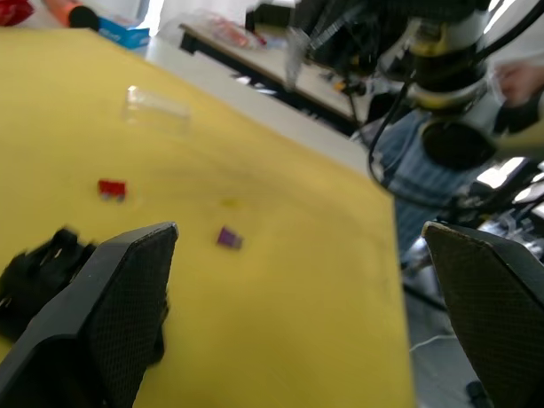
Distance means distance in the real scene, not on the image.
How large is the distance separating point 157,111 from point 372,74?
261mm

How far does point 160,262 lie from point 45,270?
0.300 ft

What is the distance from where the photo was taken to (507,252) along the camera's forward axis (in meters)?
0.07

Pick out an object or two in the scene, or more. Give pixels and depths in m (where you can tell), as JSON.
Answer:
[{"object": "clear cover", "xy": [154, 107]}, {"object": "red fuse", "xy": [111, 187], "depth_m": 0.246}]

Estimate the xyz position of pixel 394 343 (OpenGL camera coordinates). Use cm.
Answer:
(8.7, -9.9, -24.7)

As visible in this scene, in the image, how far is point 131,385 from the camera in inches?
2.74

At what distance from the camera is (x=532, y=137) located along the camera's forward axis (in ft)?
0.99

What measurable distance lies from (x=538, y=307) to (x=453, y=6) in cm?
16.5

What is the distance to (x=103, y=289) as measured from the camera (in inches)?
2.43

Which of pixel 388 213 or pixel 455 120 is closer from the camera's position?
pixel 455 120

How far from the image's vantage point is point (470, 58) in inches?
11.18

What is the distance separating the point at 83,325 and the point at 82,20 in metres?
0.63

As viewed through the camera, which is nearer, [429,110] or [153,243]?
[153,243]

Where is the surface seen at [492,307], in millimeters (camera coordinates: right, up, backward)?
(45, -21, -72)

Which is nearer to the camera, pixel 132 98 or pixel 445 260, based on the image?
pixel 445 260

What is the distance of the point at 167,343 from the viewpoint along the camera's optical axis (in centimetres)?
17.3

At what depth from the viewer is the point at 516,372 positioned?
0.07 metres

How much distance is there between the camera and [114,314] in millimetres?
63
